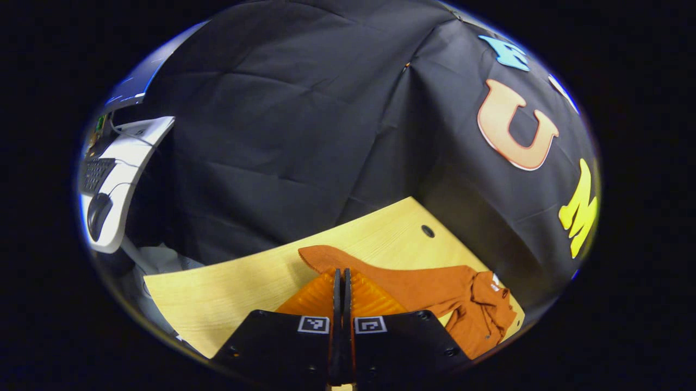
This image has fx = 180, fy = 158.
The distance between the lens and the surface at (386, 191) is 0.598 meters.
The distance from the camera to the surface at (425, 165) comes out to 0.496 meters.
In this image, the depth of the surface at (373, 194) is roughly 0.597 meters.
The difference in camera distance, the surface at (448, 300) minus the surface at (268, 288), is 0.082 meters.
